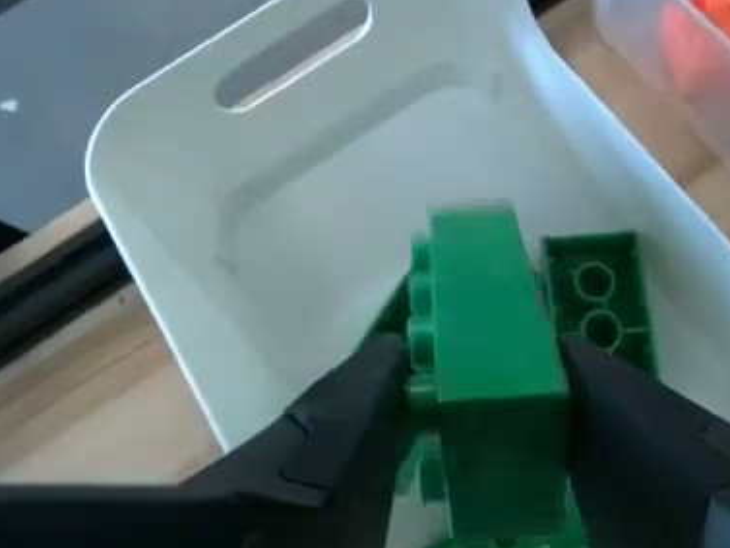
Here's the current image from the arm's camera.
In this photo, of the surface at (x=519, y=430) and the surface at (x=86, y=20), the more distant one is the surface at (x=86, y=20).
Of the two, the green block near (x=483, y=308) and the surface at (x=601, y=4), the one nearest the camera is the green block near (x=483, y=308).
Along the camera's viewing axis, the surface at (x=37, y=339) is 26.2 centimetres out.
